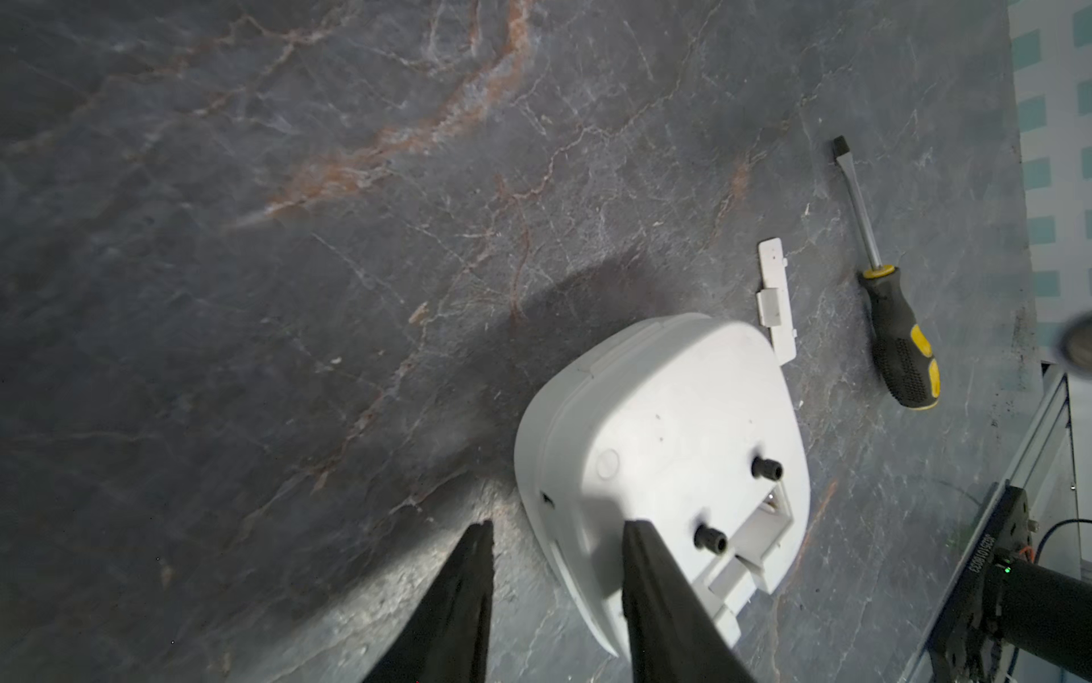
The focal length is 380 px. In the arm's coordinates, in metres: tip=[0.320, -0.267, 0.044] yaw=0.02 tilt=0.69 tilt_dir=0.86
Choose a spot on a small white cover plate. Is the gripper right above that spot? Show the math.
Small white cover plate: pixel (774, 295)
Going straight down, the gripper lands at: (503, 501)
Error right in the image ≈ 0.130 m
Error up in the image ≈ 0.067 m
Image right, in the arm's axes = (cos(yaw), sin(yaw)) = (cos(0.02), sin(0.02)) = (1.000, 0.020)
Image up, in the arm's axes = (-sin(yaw), cos(yaw)) = (-0.020, 1.000)
Move = error right × image right + error up × image up = 0.130 × (1.000, 0.020) + 0.067 × (-0.020, 1.000) = (0.129, 0.070) m
Target = tip + move = (0.320, -0.267) + (0.129, 0.070) = (0.449, -0.197) m
Distance to move = √(0.129² + 0.070²) = 0.147 m
Lined up (within 0.02 m)? 0.147 ≥ 0.02, so no
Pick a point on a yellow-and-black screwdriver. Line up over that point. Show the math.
Yellow-and-black screwdriver: pixel (898, 349)
Going straight down, the gripper lands at: (503, 501)
Error right in the image ≈ 0.236 m
Error up in the image ≈ 0.042 m
Image right, in the arm's axes = (cos(yaw), sin(yaw)) = (cos(0.02), sin(0.02)) = (1.000, 0.020)
Image up, in the arm's axes = (-sin(yaw), cos(yaw)) = (-0.020, 1.000)
Move = error right × image right + error up × image up = 0.236 × (1.000, 0.020) + 0.042 × (-0.020, 1.000) = (0.235, 0.047) m
Target = tip + move = (0.320, -0.267) + (0.235, 0.047) = (0.555, -0.220) m
Distance to move = √(0.235² + 0.047²) = 0.240 m
Lined up to begin with (within 0.02 m)? 0.240 ≥ 0.02, so no
